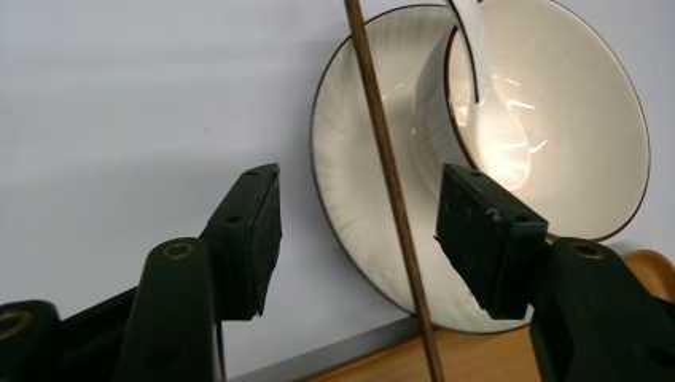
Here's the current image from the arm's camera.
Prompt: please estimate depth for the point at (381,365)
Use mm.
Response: 167 mm

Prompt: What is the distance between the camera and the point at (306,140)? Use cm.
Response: 18.5 cm

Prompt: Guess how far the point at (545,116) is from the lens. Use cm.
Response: 18.4 cm

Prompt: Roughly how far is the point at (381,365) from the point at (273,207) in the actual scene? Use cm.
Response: 11.5 cm

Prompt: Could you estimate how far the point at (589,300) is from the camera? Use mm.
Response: 59 mm

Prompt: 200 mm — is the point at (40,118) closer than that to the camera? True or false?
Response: True

